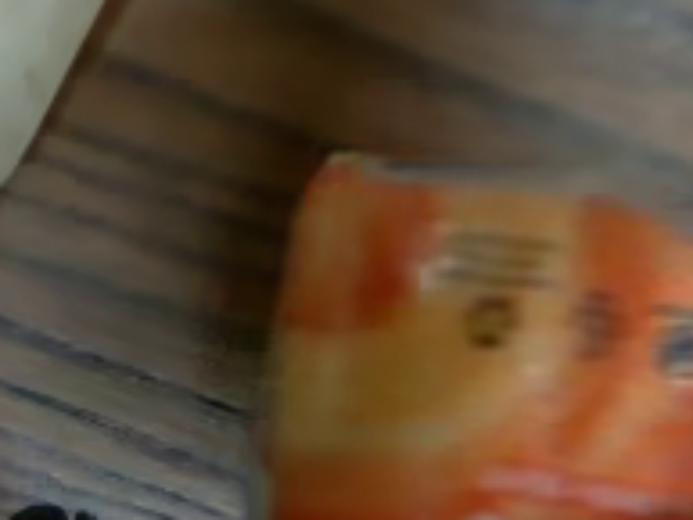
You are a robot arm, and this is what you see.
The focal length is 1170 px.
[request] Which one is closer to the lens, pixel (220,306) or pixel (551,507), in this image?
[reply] Pixel (551,507) is closest.
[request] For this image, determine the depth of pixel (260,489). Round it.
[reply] Looks like 10 cm.
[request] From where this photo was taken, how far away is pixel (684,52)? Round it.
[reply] Estimated at 12 cm.
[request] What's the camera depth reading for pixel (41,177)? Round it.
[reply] Around 12 cm.
